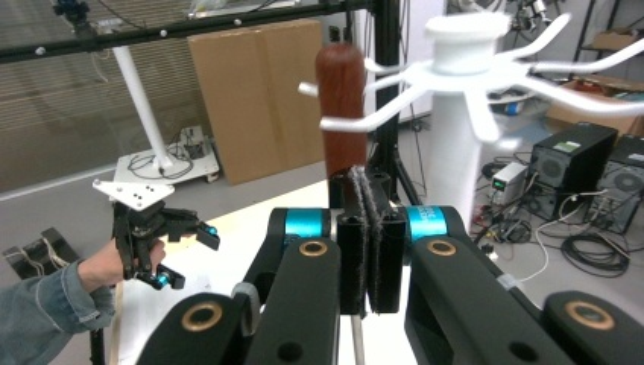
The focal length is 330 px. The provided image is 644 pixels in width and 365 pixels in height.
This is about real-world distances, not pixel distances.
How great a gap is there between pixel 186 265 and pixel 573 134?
173.9cm

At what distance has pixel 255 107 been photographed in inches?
77.95

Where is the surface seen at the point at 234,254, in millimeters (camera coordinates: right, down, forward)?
(-173, 145, 656)

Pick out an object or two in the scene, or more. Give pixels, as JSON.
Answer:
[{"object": "handle", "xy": [342, 107]}]

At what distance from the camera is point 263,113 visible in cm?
201.5

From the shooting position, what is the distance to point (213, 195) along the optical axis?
2070 mm

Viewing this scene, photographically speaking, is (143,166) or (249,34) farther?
(143,166)

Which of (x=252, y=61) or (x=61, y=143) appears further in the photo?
(x=61, y=143)

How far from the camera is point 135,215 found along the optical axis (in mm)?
438

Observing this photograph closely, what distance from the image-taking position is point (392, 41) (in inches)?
53.36

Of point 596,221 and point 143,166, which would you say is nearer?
point 596,221

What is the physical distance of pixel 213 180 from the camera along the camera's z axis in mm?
2212

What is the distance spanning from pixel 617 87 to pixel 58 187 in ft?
12.78

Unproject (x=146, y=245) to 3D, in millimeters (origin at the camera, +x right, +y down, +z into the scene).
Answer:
(-236, 86, 442)

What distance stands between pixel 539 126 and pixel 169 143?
2.76 meters

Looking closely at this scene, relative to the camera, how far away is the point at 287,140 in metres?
2.17

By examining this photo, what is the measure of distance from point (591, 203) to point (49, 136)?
3.17 m

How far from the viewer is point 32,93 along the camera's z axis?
208.4 cm
